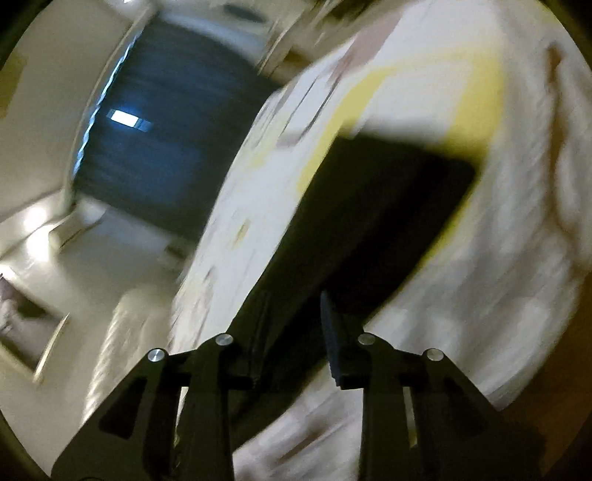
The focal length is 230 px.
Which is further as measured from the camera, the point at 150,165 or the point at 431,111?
the point at 150,165

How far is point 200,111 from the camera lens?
246.3 centimetres

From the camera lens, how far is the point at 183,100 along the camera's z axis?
232.5cm

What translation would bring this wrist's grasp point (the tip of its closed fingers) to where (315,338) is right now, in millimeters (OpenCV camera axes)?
(12, 40, 36)

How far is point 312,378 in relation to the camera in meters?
0.16

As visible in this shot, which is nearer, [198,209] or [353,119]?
[353,119]

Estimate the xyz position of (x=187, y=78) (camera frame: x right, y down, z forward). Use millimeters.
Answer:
(-1475, -2159, 2210)

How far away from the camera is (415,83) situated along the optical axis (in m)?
0.16

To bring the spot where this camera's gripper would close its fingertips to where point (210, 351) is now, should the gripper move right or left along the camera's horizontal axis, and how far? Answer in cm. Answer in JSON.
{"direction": "left", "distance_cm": 3.2}

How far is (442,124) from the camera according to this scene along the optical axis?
12.7cm

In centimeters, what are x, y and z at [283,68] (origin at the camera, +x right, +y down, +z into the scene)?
(-17.0, -202.1, 211.2)

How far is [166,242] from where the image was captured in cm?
295.1

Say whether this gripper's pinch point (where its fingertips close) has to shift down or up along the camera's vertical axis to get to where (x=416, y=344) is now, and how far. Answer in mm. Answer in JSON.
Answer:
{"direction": "down", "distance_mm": 23}

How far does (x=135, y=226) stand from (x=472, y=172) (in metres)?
3.71

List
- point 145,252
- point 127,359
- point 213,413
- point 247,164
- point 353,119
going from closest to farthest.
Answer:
point 213,413
point 353,119
point 247,164
point 127,359
point 145,252

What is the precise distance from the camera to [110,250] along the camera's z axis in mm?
2320

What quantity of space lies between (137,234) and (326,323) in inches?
145.11

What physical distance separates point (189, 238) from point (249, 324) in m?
3.40

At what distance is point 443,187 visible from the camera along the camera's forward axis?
0.392ft

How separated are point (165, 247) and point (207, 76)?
240.4 cm

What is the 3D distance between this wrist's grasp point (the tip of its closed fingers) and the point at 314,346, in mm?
59

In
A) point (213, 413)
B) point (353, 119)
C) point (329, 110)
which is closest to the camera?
point (213, 413)

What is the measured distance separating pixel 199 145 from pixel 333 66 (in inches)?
109.90

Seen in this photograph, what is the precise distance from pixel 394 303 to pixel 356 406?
7.5 cm

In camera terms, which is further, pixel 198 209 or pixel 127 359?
pixel 198 209

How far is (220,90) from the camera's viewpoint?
95.57 inches

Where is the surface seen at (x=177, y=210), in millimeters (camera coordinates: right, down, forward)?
(-1717, -421, 2899)
